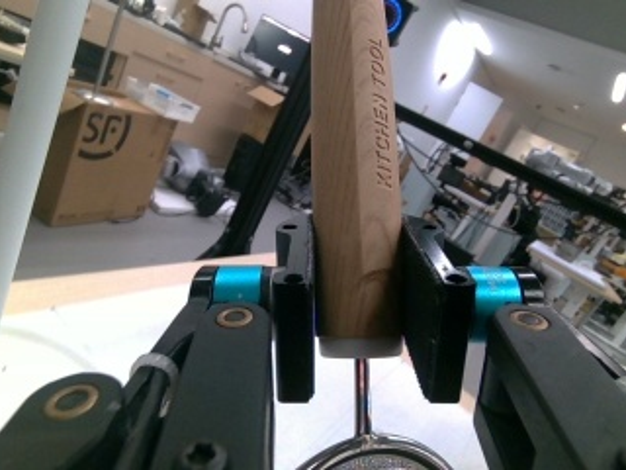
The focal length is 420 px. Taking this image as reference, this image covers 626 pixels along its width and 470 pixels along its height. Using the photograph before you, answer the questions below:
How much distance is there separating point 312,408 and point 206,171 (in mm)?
2333

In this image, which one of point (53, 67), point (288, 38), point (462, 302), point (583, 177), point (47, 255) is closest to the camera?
point (462, 302)

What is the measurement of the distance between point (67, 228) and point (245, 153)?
1.619 m

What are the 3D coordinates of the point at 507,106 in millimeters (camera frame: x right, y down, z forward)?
(2475, -1631, 5357)

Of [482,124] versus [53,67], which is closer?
[53,67]

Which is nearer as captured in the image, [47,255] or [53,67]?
[53,67]

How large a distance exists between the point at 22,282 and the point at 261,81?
3.198 meters

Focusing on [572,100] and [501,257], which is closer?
[501,257]

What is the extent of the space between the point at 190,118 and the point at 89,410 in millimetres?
2129

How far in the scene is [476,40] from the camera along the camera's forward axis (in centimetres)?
536.4

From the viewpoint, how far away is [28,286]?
1.441ft

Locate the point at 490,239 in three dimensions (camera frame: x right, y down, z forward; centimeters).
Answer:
(144.7, 4.0, 345.5)

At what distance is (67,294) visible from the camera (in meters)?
0.449

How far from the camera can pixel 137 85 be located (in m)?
1.938

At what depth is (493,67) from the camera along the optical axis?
5.365 meters

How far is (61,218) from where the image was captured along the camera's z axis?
67.35 inches

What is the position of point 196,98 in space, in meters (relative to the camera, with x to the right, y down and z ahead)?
(-0.826, -0.966, 2.998)

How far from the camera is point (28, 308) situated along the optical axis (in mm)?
399

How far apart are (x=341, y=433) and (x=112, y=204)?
177.7 centimetres

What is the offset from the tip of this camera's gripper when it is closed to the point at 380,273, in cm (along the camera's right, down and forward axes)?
(0.4, 0.2, -1.8)

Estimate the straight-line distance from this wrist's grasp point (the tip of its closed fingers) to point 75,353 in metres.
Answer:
0.336

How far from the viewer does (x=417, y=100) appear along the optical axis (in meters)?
5.466

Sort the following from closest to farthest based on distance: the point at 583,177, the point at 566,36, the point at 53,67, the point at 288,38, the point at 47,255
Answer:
the point at 53,67
the point at 47,255
the point at 583,177
the point at 288,38
the point at 566,36

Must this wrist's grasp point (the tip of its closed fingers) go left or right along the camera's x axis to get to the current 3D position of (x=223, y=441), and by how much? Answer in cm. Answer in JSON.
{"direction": "left", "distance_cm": 2.1}

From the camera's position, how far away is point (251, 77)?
328.9 cm

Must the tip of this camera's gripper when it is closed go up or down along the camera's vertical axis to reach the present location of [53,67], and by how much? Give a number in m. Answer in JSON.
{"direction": "up", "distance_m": 0.083}

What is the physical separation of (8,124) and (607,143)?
612.5cm
